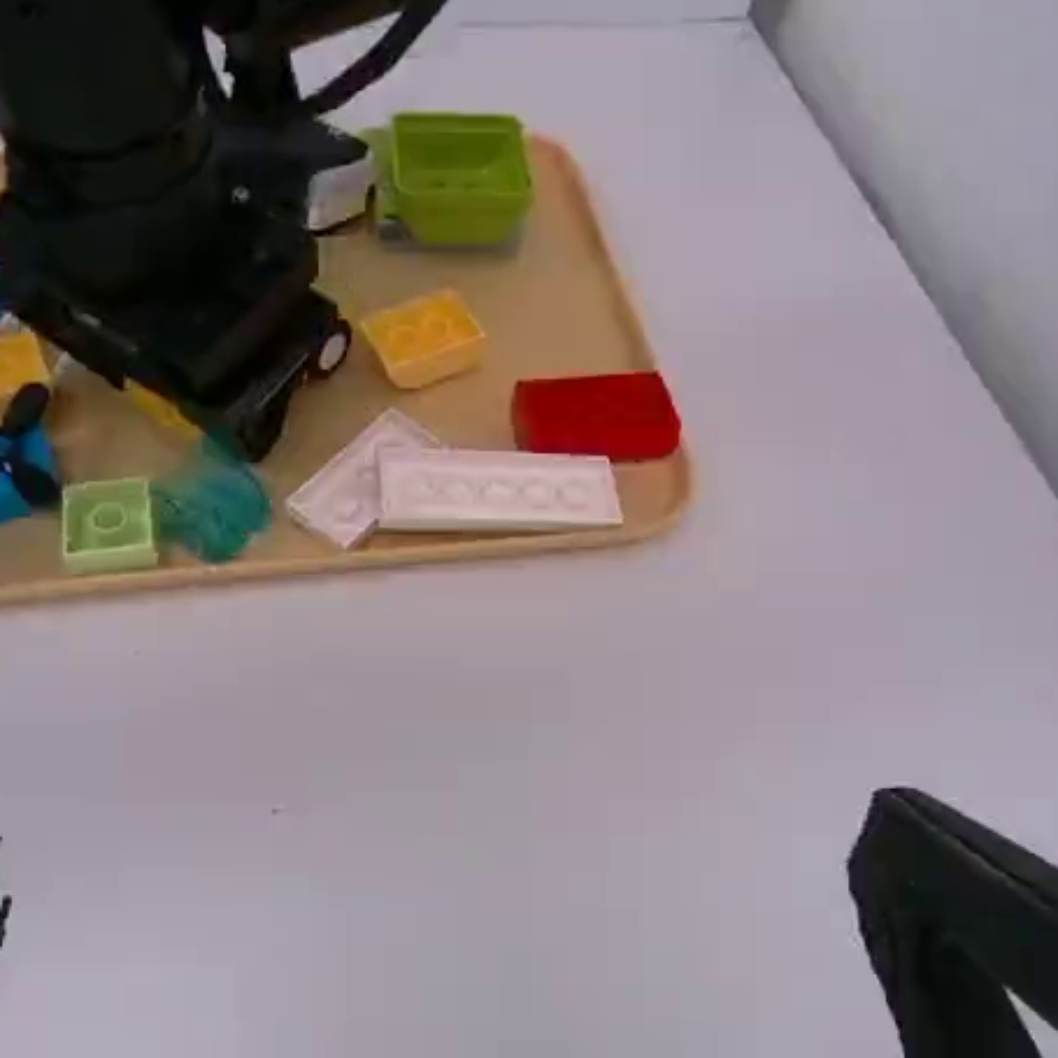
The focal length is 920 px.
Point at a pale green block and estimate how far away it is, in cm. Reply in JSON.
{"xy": [108, 526], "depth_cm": 33.9}
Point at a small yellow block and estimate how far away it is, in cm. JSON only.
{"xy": [424, 338], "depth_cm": 39.8}
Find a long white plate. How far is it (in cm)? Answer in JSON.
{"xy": [501, 491], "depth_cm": 36.0}
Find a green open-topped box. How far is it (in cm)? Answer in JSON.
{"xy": [461, 182], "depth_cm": 46.2}
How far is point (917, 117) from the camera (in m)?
0.503
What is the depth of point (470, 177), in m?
0.464
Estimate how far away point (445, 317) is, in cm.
40.7
